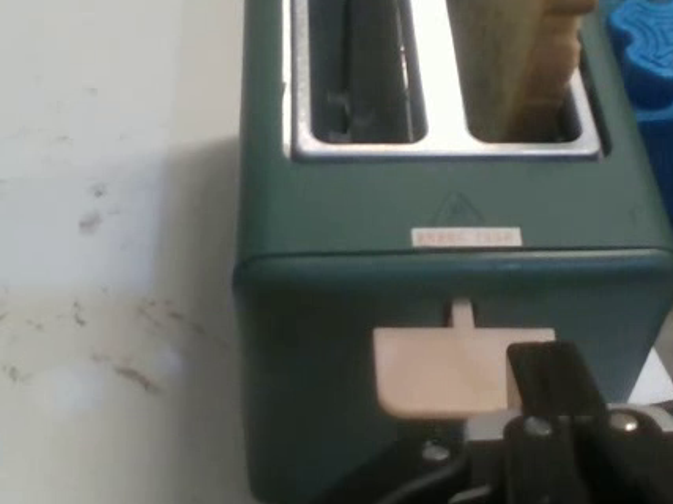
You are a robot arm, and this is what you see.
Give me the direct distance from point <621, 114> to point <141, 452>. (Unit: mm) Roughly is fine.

227 millimeters

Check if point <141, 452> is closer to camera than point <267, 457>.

no

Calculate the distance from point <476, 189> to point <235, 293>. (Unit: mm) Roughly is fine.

74 millimeters

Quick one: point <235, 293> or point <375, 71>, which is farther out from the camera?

point <375, 71>

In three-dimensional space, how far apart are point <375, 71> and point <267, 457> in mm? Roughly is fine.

174 millimeters

